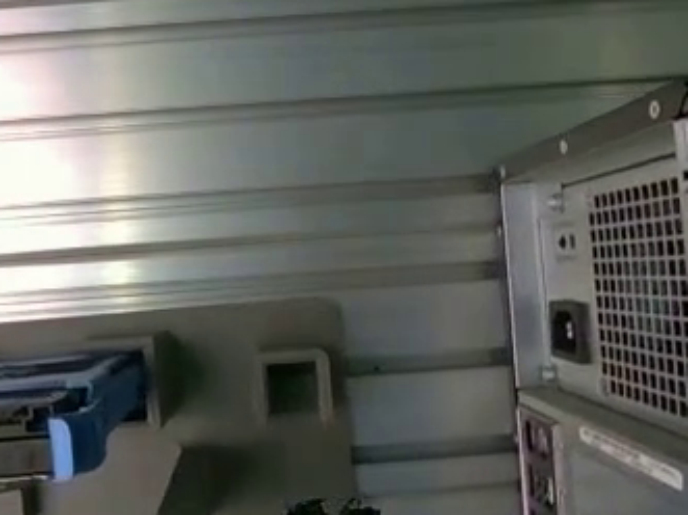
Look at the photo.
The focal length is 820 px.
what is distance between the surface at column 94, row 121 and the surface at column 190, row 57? The distance of the surface at column 94, row 121 from the surface at column 190, row 57 is about 53 mm.
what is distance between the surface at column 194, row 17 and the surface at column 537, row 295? The distance of the surface at column 194, row 17 from the surface at column 537, row 295 is about 199 mm.
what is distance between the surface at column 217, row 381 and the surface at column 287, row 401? The distance of the surface at column 217, row 381 from the surface at column 287, row 401 is about 35 mm.
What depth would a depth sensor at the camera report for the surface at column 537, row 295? From the lens, the surface at column 537, row 295 is about 371 mm away.
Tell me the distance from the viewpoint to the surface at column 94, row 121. In this image, the depth of the surface at column 94, row 121 is roughly 365 mm.
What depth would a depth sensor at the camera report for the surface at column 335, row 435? Measured from the camera, the surface at column 335, row 435 is 370 mm away.
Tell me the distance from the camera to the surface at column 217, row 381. Along the camera's viewing axis, the surface at column 217, row 381 is 363 mm out.
